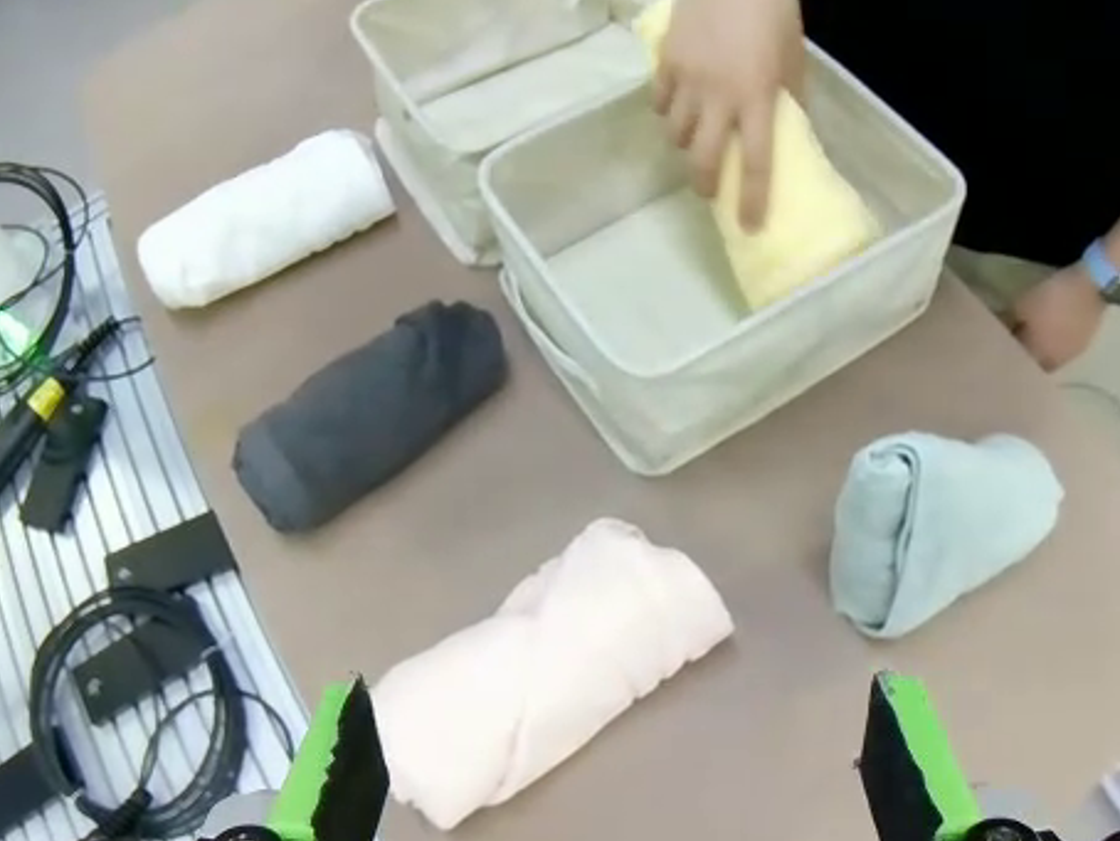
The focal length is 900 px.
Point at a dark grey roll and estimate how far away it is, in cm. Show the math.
Pixel: (381, 403)
Opposite edges: (250, 497), (495, 326)
Size in the image = √((495 − 250)² + (497 − 326)²) = 299 px
Actual size ≈ 20.9 cm
Distance = focal length × actual size / size in the image = 900 × 20.9 / 299 = 62.9 cm
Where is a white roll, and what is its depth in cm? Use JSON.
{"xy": [321, 193], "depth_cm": 67.1}
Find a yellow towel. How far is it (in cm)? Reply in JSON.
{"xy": [820, 223], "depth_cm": 59.0}
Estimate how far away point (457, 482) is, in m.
0.64
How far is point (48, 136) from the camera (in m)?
2.11
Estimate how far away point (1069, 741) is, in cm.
54.0
